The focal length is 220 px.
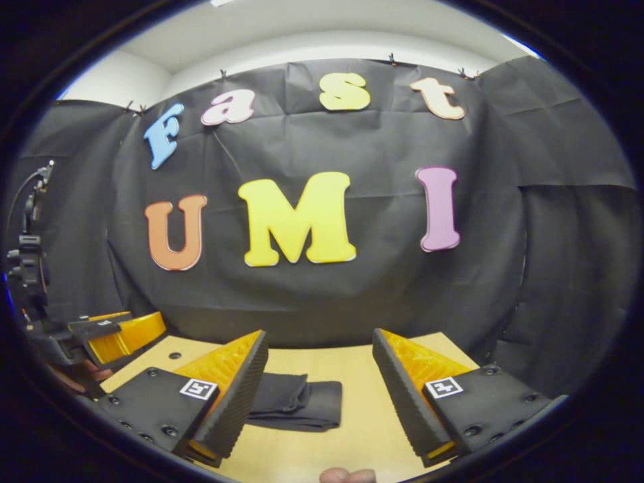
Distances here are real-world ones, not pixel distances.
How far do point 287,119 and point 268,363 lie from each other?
1016 millimetres

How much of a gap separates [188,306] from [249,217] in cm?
48.5

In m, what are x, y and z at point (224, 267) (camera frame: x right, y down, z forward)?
(-0.345, 0.101, 0.695)

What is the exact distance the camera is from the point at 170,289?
0.702 m

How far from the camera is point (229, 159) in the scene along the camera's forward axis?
2.228ft

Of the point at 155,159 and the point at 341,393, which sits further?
the point at 155,159

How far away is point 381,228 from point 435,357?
625 mm

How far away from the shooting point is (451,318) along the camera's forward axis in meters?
0.727

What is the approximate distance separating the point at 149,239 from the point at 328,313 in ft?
2.686

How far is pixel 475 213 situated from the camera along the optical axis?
0.685 metres

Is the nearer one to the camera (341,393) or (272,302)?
(341,393)

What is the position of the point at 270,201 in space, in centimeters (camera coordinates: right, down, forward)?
(-17.2, -15.1, 68.5)

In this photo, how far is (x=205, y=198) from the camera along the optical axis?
0.690 metres

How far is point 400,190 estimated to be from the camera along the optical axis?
2.251ft

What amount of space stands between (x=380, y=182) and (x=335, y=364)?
0.717 m

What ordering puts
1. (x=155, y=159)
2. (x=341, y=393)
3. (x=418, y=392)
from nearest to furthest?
(x=418, y=392) < (x=341, y=393) < (x=155, y=159)

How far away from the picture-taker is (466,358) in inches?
19.11

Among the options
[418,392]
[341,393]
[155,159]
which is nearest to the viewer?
[418,392]

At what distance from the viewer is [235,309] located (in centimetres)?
70.0

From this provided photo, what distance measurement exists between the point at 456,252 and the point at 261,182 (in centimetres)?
76.6

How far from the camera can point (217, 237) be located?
0.695m

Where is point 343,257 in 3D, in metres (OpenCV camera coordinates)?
(0.069, 0.061, 0.695)

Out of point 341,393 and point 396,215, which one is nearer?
point 341,393
